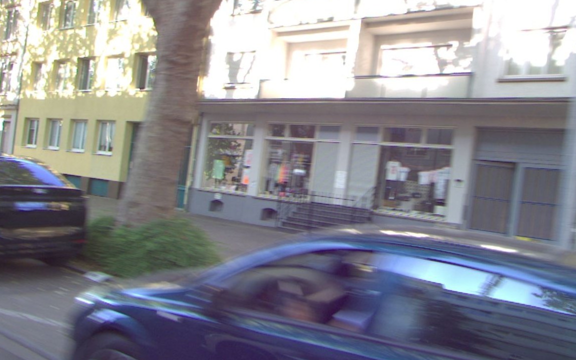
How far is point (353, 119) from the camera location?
58.8ft

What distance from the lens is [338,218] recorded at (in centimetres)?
1717

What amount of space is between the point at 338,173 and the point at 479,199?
5.13 m

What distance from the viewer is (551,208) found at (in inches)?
546

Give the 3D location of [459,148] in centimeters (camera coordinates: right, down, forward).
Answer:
(547, -97, 1539)

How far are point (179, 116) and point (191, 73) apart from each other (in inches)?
28.7

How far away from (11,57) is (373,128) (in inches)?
1101

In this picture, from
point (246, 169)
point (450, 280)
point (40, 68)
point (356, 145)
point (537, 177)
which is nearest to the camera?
point (450, 280)

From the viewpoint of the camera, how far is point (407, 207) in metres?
17.8

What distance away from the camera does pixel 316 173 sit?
1878cm

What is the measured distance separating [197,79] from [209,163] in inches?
586

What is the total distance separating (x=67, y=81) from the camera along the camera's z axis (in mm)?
29948

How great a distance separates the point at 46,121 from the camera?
31.1 metres

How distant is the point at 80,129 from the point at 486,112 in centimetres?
2296

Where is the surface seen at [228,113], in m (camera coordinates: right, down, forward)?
(-2.54, -2.75, 21.77)

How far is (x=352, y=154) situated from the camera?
17914 millimetres

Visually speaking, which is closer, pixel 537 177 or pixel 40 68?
pixel 537 177

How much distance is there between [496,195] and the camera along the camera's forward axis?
15123 mm

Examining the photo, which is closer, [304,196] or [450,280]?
[450,280]

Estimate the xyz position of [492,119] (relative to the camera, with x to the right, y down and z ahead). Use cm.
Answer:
(630, -180, 1486)

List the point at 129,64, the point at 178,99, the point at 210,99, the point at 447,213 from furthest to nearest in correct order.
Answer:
the point at 129,64
the point at 210,99
the point at 447,213
the point at 178,99

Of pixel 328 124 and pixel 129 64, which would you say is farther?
pixel 129 64

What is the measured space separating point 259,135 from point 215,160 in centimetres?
332
